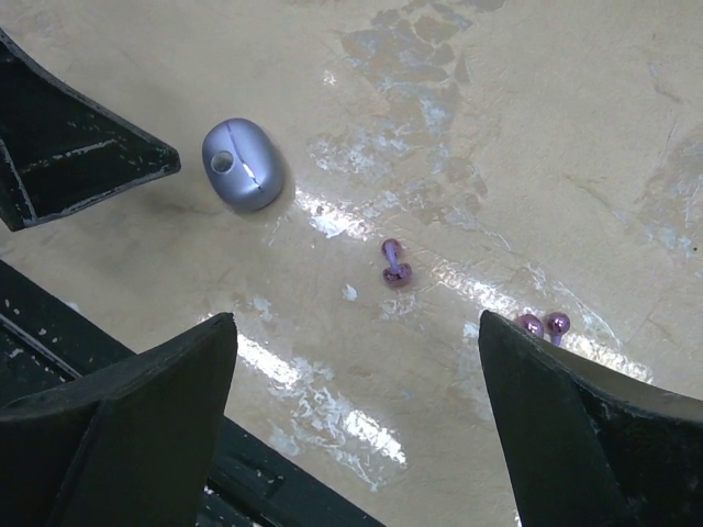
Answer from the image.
**Question:** How distant is the point at <555, 157> from the point at <600, 27>?
A. 0.10 m B. 0.15 m
**Answer:** A

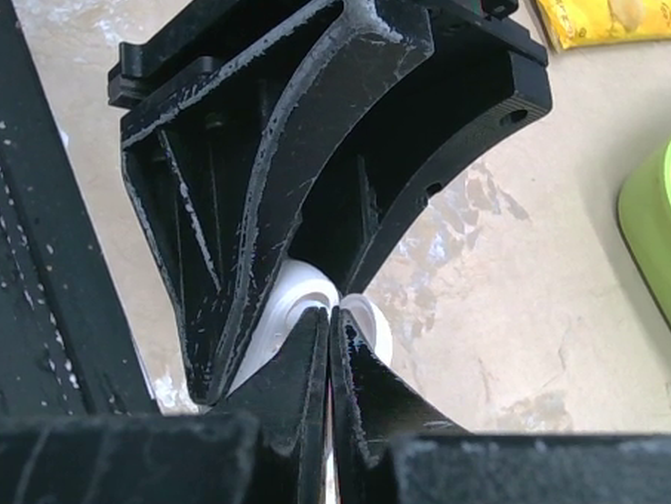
**Question:** How distant is the point at <621, 317> from the point at <573, 215>?
A. 0.47 m B. 0.22 m C. 0.05 m D. 0.10 m
**Answer:** D

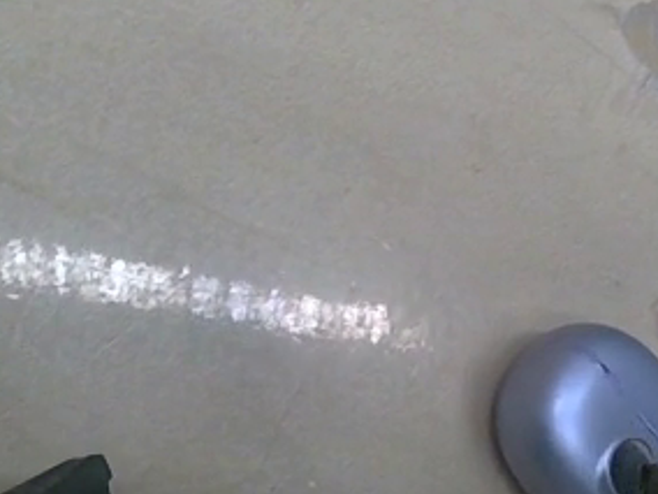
**Question:** How distant is the point at <480, 179> from the point at <151, 253>?
A. 0.04 m B. 0.09 m
**Answer:** B

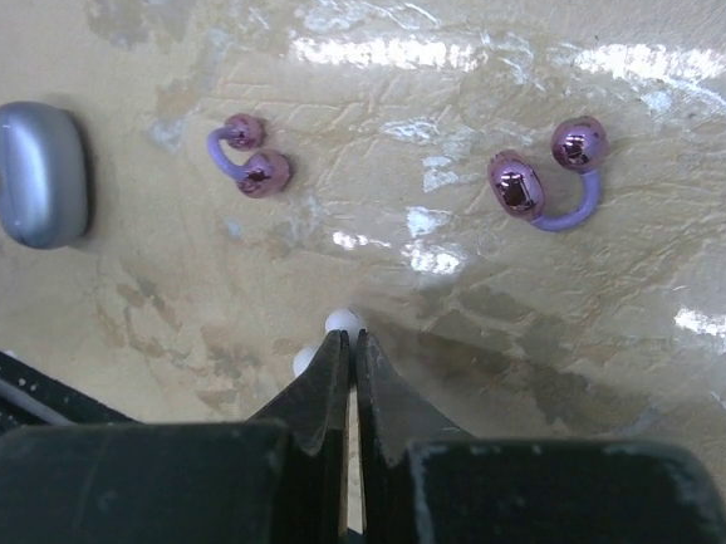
**Question:** How distant is the point at <697, 258> from the point at <601, 68>?
A. 0.10 m B. 0.05 m C. 0.18 m D. 0.33 m
**Answer:** B

